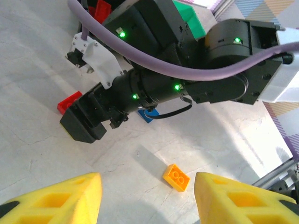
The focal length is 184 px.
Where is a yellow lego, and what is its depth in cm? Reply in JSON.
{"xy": [176, 177], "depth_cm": 36.9}
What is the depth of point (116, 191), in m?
0.32
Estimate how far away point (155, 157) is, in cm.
38.8
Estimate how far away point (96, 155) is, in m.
0.33
